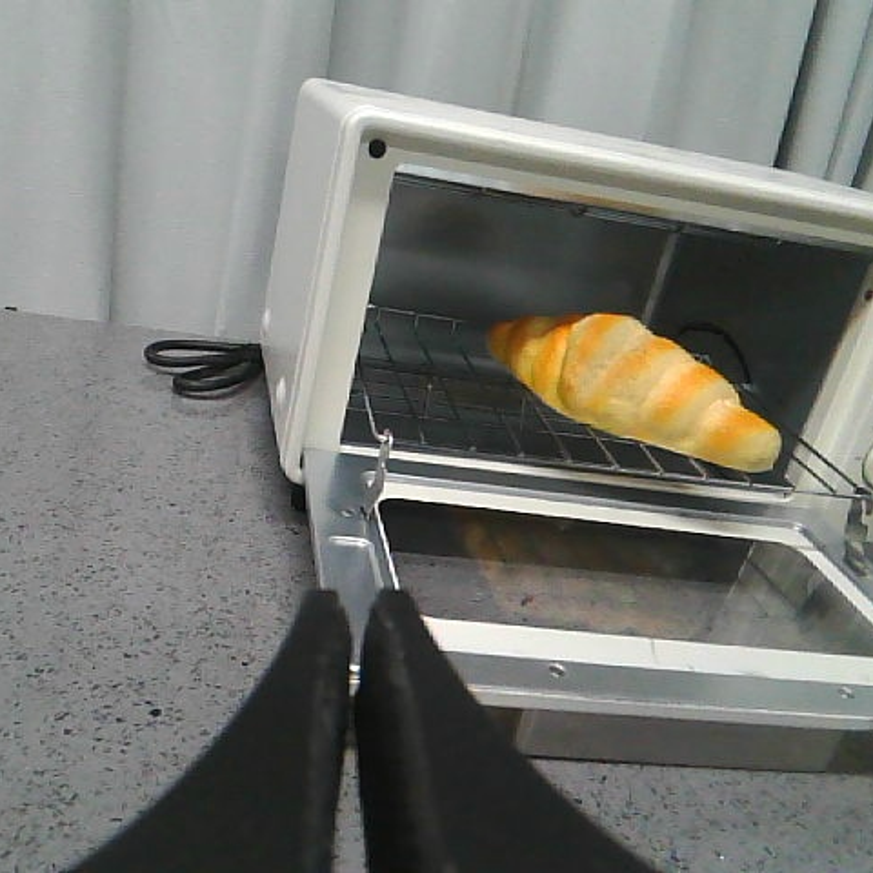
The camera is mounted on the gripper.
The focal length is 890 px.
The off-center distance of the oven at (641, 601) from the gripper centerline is 14.2 centimeters to the right.
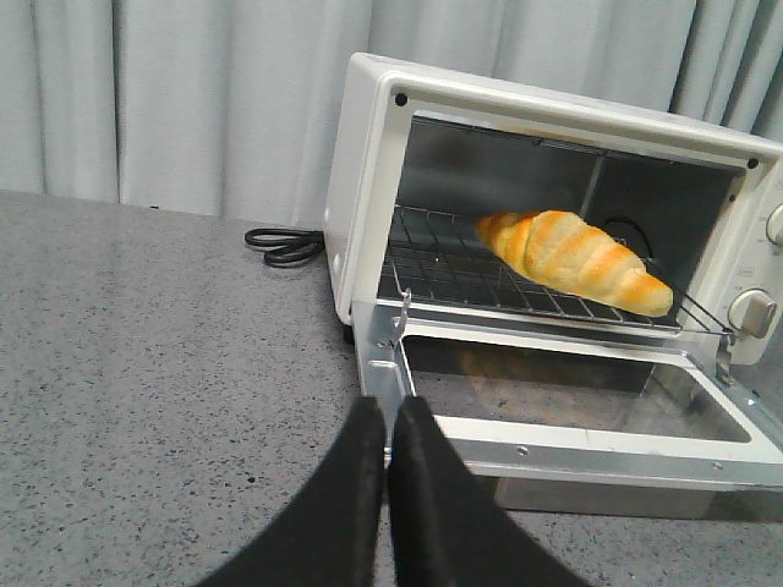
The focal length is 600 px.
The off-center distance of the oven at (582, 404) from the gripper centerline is 14.4 centimeters to the right.
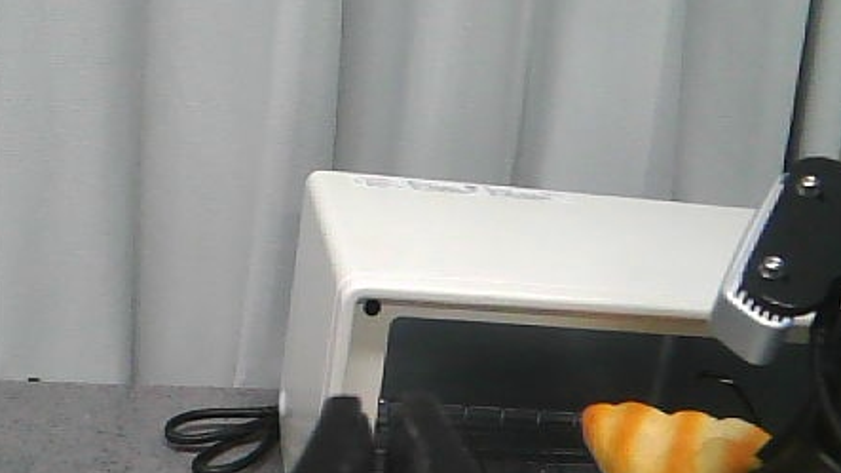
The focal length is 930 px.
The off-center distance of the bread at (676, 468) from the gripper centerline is 12.2 centimeters to the right.
